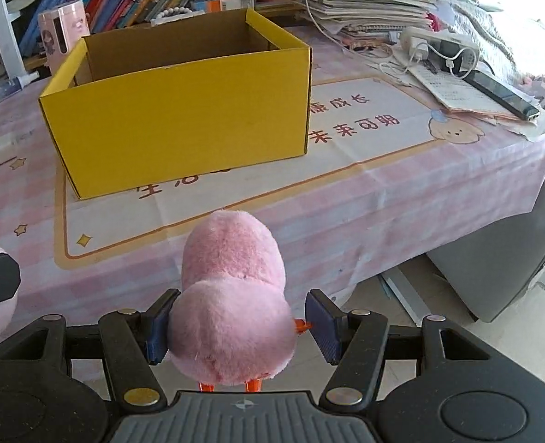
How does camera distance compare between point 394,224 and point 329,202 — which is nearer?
point 329,202

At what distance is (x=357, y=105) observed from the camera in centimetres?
44.9

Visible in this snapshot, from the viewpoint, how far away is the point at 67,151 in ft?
0.878

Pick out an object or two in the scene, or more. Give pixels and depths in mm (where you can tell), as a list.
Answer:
- smaller pink plush bird (232, 304): 103 mm
- phone (501, 92): 490 mm
- power strip (435, 42)

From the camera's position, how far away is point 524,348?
2.917 ft

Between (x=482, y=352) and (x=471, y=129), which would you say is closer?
(x=482, y=352)

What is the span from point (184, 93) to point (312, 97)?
0.792ft

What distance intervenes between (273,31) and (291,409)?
37.7 cm

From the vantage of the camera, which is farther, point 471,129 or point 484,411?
point 471,129

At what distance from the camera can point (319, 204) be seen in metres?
0.311

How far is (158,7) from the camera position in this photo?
2.227 feet

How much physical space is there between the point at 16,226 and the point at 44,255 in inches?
2.60

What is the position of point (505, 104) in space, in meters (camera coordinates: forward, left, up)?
(0.469, -0.406, 0.196)

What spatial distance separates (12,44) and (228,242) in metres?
0.751

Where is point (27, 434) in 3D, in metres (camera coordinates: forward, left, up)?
(0.037, 0.039, -0.036)

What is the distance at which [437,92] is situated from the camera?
1.595 feet

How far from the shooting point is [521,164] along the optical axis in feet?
1.478

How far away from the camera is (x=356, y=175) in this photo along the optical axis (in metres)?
0.341
